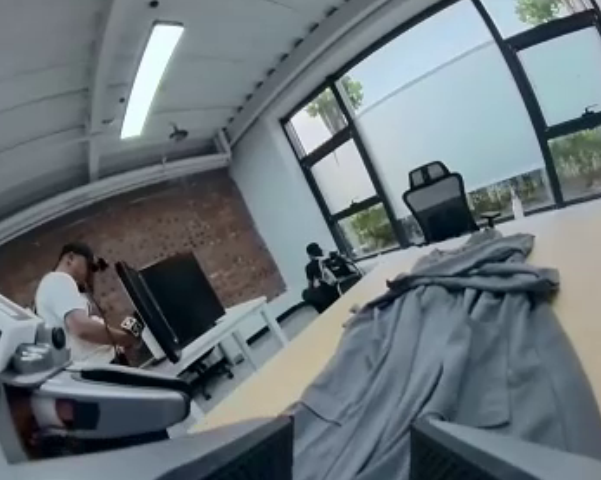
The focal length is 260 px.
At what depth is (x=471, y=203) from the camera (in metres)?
2.249

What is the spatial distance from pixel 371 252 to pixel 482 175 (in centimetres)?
161.2

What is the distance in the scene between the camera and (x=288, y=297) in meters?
4.039

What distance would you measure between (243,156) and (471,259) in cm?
368.6

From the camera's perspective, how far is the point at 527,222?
66.1 centimetres

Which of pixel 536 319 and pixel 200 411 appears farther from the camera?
pixel 200 411

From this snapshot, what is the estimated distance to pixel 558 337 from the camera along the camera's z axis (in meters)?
0.207

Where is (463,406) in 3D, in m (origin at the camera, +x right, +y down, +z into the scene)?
(0.169, 0.174, 0.204)

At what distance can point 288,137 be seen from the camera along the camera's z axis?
11.407 ft

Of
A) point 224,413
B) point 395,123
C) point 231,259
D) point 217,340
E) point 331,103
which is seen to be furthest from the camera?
point 231,259

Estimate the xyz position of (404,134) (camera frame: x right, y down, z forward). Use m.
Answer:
(1.020, -1.124, 2.527)

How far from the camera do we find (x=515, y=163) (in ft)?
6.090

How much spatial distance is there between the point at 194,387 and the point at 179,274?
1.929m

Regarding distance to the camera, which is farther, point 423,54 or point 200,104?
point 200,104

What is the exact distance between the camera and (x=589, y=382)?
0.132 m

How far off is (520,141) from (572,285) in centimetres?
228.0

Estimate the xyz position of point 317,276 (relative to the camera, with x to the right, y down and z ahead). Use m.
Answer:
(0.179, 0.380, 2.744)

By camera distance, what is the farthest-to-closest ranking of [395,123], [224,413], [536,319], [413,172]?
[395,123] → [413,172] → [224,413] → [536,319]

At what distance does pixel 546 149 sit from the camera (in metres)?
1.599

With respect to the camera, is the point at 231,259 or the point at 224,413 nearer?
the point at 224,413

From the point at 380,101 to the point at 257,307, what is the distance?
238.3cm

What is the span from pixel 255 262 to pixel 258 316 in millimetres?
799

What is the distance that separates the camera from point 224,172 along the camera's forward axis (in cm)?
405.4
